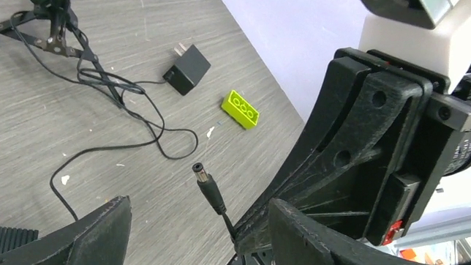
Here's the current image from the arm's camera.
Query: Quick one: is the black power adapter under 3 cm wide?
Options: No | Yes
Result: No
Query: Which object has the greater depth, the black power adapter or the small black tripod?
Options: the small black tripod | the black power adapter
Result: the black power adapter
